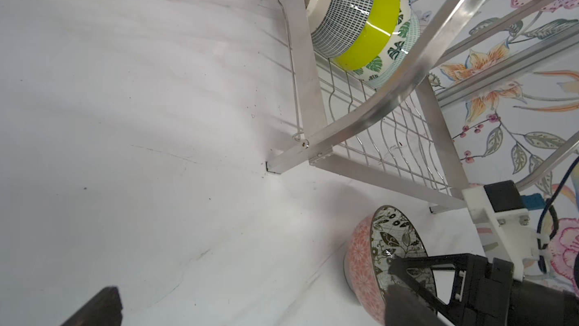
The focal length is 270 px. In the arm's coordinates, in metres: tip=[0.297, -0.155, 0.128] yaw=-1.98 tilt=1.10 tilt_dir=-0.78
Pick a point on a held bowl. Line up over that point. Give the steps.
Held bowl: pixel (364, 261)
Spot straight below the gripper: (143, 309)
Gap right in the image ≈ 0.179 m
Gap up in the image ≈ 0.036 m
Image right, in the arm's axes = (cos(yaw), sin(yaw)) = (cos(-1.98), sin(-1.98)) = (-0.398, -0.917)
Image up, in the arm's axes = (-sin(yaw), cos(yaw)) = (0.917, -0.398)
Move = gap right · image right + gap up · image up = 0.179 · (-0.398, -0.917) + 0.036 · (0.917, -0.398) = (-0.038, -0.178) m
Target = tip + move = (0.297, -0.155) + (-0.038, -0.178) = (0.259, -0.333) m
Length of the move = √((-0.038)² + (-0.178)²) = 0.182 m
Lined up to begin with (within 0.02 m)? 0.182 ≥ 0.02, so no
